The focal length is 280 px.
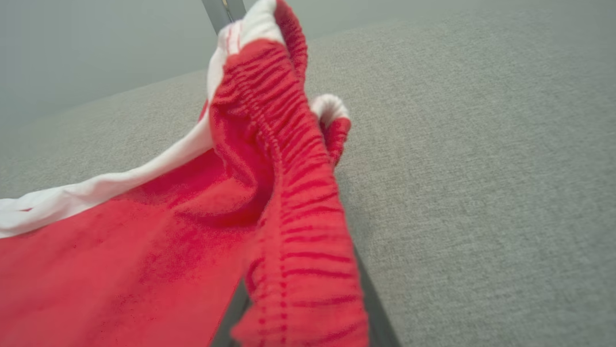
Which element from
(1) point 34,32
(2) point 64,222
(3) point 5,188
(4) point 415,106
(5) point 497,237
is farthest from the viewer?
(1) point 34,32

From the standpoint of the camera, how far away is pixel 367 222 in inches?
5.80

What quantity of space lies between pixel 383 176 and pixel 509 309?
82 millimetres

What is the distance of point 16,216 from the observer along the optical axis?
0.164 metres

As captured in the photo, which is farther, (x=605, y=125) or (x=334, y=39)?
(x=334, y=39)

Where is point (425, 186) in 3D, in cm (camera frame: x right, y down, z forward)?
(6.4, 0.7, 15.6)

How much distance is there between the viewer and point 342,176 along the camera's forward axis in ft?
0.555

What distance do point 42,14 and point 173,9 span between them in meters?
0.250

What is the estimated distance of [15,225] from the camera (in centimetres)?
16.2

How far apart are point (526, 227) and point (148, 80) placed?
0.719m

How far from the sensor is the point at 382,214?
0.149 meters

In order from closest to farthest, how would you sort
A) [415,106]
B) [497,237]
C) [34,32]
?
[497,237] < [415,106] < [34,32]

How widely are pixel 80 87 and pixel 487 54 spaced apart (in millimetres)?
766

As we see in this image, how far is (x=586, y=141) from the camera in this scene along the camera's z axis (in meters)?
0.159

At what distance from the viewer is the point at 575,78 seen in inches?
7.65

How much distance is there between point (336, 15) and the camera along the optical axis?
0.594m

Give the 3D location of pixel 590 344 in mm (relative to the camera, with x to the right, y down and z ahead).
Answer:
(105, 63, 103)

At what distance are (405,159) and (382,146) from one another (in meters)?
0.017

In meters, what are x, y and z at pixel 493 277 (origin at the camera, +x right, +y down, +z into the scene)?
(0.079, 0.044, 0.122)

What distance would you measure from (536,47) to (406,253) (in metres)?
0.212

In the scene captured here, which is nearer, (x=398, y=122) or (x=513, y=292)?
(x=513, y=292)

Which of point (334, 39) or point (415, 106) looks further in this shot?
point (334, 39)

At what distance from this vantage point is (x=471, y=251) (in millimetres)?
131
